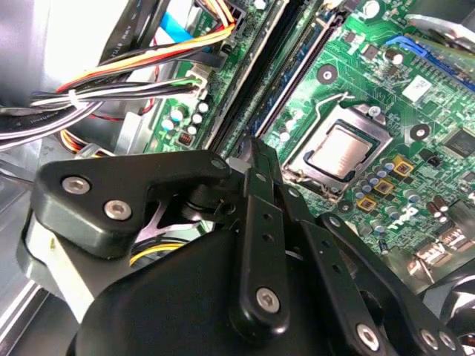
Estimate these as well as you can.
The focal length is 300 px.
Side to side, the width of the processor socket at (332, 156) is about 6.5 centimetres.
